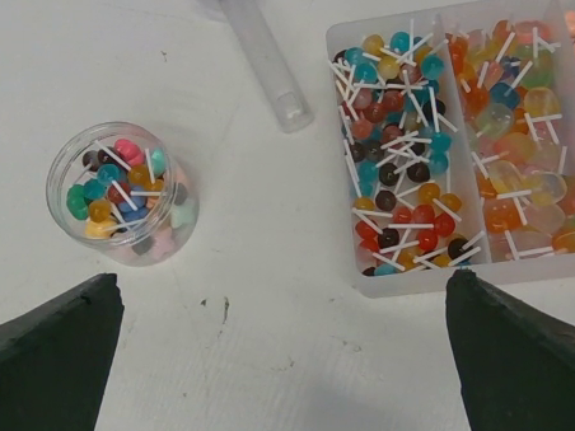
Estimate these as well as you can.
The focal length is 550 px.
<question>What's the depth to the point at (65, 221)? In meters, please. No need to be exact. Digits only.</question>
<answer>0.34</answer>
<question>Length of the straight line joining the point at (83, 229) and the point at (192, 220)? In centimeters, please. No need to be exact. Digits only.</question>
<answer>7</answer>
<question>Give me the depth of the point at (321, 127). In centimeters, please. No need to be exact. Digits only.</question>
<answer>40</answer>
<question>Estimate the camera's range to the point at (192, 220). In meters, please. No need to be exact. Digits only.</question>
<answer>0.38</answer>
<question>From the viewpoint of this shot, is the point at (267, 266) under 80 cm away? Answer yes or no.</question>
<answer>Yes.</answer>
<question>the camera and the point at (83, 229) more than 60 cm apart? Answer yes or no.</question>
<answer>No.</answer>
